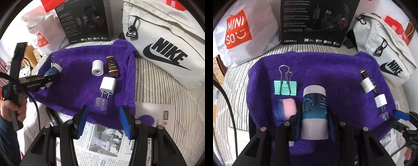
Query: Could you tell me how far apart the white plug charger at (108, 85) and point (124, 151) really are?
Result: 5.5 inches
Query: What's the z-distance of the white roll at (97, 68) from the camera?
Result: 7.2 inches
Query: I'm wondering how far the white roll at (97, 68) is from the balm tube at (54, 69).
Result: 5.2 inches
Query: Identify the one closer to the camera: the white plug charger at (108, 85) or the brown bottle at (113, 66).
Result: The white plug charger
